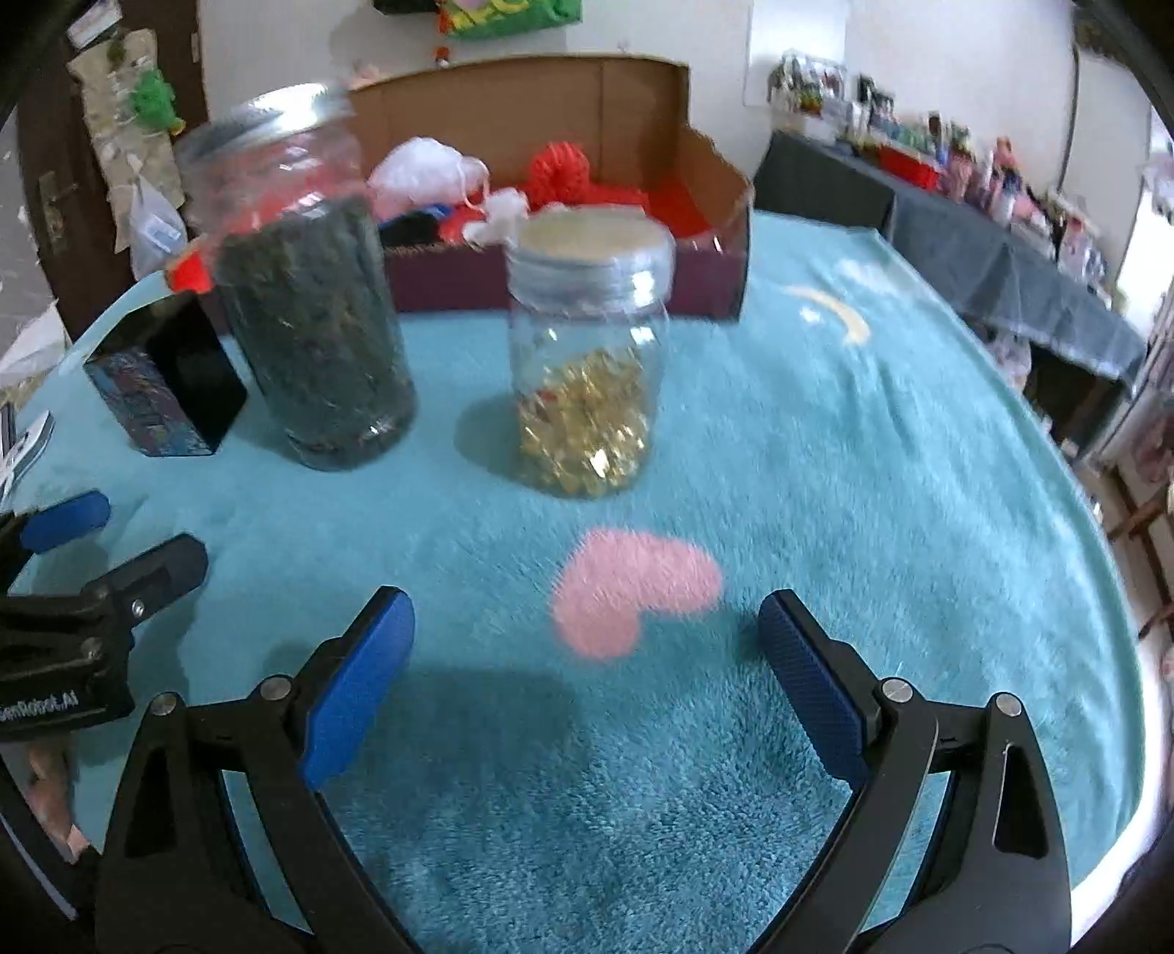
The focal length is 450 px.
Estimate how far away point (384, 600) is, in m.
0.100
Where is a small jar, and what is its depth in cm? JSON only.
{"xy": [588, 273], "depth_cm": 8.9}
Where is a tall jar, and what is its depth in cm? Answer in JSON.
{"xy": [275, 183], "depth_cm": 7.7}
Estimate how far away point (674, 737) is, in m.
0.093
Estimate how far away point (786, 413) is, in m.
0.169
